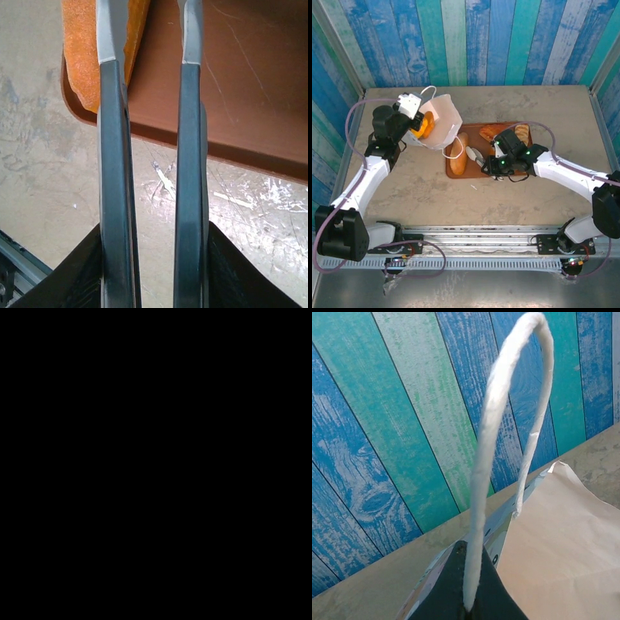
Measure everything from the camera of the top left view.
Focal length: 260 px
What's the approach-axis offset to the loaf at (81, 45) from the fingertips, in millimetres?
105 millimetres

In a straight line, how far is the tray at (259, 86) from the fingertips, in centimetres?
11.3 centimetres

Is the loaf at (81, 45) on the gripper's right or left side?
left

